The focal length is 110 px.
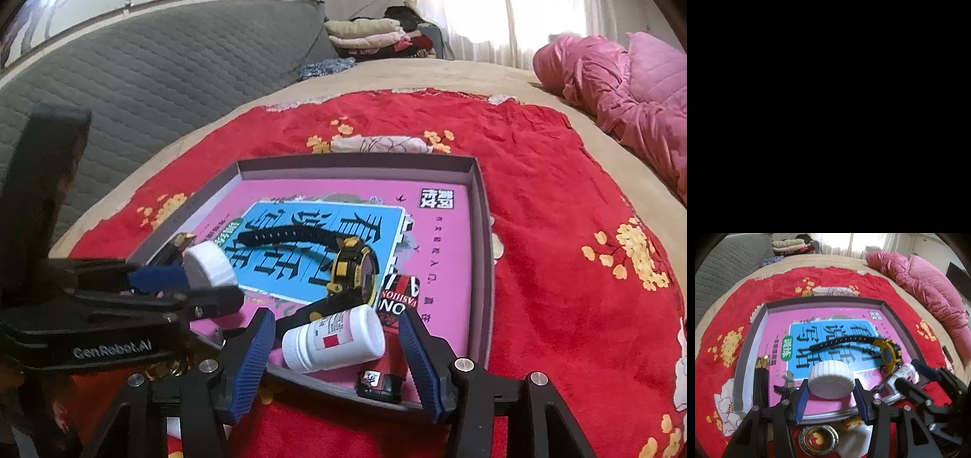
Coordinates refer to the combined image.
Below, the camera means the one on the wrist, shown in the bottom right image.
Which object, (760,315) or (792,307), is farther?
(792,307)

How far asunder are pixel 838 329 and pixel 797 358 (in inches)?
3.61

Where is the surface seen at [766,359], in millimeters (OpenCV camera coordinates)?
(-92, 7, 129)

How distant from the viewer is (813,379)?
0.099m

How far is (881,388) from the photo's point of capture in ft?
0.375

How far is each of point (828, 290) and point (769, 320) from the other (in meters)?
0.177

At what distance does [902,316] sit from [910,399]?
29.1 cm

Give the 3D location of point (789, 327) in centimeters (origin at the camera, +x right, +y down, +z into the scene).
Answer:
(-8.1, -5.0, 18.7)

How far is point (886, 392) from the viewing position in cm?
13.4

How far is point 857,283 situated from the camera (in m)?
0.353

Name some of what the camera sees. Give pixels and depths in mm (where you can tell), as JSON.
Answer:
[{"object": "pink quilt", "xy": [928, 289]}, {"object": "metal ring", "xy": [818, 438]}, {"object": "white ribbed cap", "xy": [831, 379], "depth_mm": 97}]

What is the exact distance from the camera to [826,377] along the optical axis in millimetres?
95

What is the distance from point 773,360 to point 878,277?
0.613 metres

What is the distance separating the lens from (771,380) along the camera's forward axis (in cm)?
13.1

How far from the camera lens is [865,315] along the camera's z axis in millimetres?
229

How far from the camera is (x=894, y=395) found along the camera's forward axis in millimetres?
126

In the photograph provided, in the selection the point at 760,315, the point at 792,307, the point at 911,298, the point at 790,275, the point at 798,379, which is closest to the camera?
the point at 798,379

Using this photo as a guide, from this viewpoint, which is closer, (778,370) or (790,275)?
(778,370)
